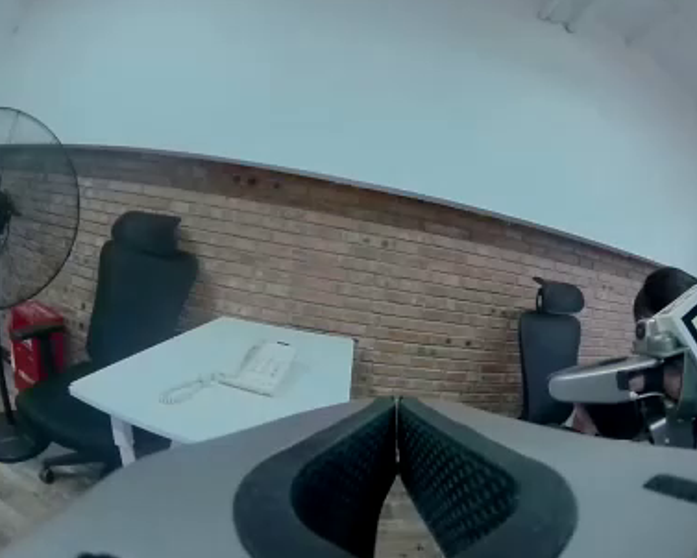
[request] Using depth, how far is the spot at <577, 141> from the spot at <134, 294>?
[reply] 232.4cm
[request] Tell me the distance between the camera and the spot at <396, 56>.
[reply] 107.1cm
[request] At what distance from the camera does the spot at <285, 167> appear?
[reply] 111.1cm
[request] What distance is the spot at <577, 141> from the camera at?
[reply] 109.9cm
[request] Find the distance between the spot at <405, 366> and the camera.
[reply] 131.0cm
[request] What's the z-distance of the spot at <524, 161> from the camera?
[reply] 111.3cm
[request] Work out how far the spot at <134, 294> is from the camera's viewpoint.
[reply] 111.3cm
